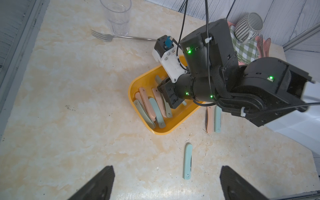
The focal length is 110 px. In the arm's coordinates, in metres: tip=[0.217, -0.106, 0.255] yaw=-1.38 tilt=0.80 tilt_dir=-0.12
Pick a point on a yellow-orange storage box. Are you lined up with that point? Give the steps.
Yellow-orange storage box: at (173, 127)
Spot straight below the gripper: (137, 147)
Error right in the image ≈ 0.083 m
Error up in the image ≈ 0.049 m
Image right, in the arm's axes = (cos(yaw), sin(yaw)) = (cos(-1.38), sin(-1.38)) = (0.190, -0.982)
Image up, in the arm's axes = (-sin(yaw), cos(yaw)) = (0.982, 0.190)
Move = error right × image right + error up × image up = 0.083 × (0.190, -0.982) + 0.049 × (0.982, 0.190) = (0.064, -0.072) m
New position = tip + move = (0.217, -0.106) + (0.064, -0.072) = (0.281, -0.178) m
Length of the move = √(0.064² + (-0.072)²) = 0.096 m
Lined up (within 0.02 m)? 0.096 ≥ 0.02, so no
